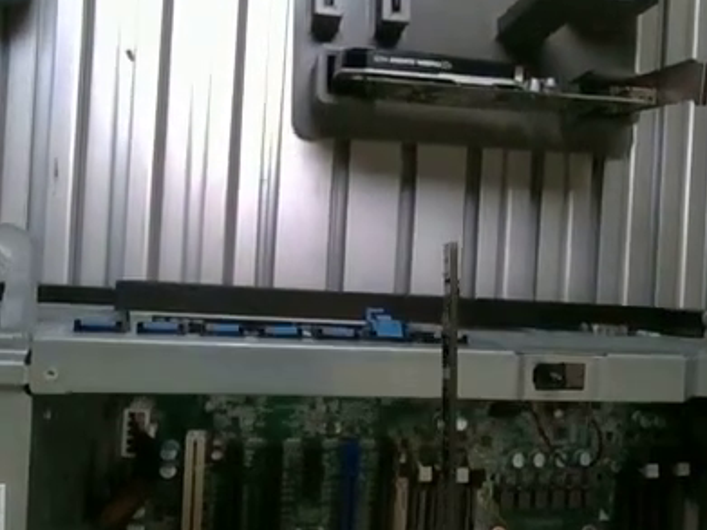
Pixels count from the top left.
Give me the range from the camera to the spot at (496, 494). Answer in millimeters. Maybe 396 millimeters.
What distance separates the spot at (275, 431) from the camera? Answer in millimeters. Close to 380 millimeters.
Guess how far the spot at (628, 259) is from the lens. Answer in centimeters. 43.4 centimeters.
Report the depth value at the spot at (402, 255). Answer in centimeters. It's about 41.2 centimeters away.
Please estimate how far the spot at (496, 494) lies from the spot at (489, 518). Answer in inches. 0.6 inches or so.
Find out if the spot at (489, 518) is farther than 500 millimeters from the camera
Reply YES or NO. NO.
